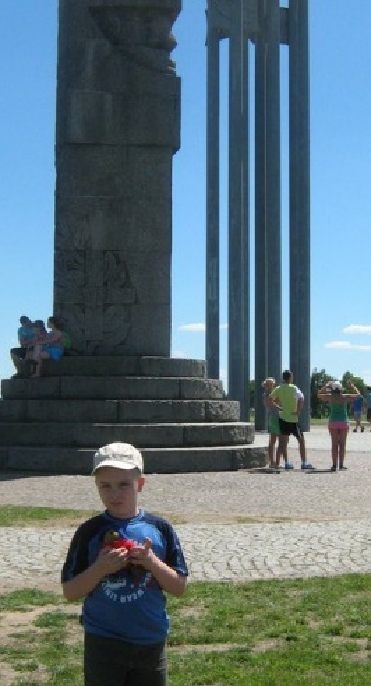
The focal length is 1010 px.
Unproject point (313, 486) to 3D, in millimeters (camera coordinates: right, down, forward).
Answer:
(1504, 1693, 11935)

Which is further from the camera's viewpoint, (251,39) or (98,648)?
(251,39)

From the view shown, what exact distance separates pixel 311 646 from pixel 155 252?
35.2ft

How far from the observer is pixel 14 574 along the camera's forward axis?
6.64 metres

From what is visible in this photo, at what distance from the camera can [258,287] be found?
27.6 meters

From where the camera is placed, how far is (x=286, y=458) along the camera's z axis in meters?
14.3

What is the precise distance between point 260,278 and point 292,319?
5.16 ft

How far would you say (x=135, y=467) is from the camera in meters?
3.03

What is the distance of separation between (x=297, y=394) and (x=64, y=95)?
18.7 feet

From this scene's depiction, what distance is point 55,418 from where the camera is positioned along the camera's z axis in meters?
13.7

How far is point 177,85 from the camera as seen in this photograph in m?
15.5

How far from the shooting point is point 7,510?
953cm

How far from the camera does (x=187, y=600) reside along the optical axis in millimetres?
5880

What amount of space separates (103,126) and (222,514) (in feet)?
24.9

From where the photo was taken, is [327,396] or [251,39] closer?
[327,396]

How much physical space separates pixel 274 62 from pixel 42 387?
15.4 m

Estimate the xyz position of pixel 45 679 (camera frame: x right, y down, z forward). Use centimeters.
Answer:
(-61, 146, 439)

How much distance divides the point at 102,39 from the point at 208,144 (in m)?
15.4

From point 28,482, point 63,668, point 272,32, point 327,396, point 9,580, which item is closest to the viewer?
point 63,668

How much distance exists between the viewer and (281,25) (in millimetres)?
27726

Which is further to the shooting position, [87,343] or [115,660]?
[87,343]

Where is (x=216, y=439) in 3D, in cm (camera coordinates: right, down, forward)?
(43, 132, 1392)

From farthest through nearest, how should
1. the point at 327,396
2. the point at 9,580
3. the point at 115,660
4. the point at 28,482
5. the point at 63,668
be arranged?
1. the point at 327,396
2. the point at 28,482
3. the point at 9,580
4. the point at 63,668
5. the point at 115,660
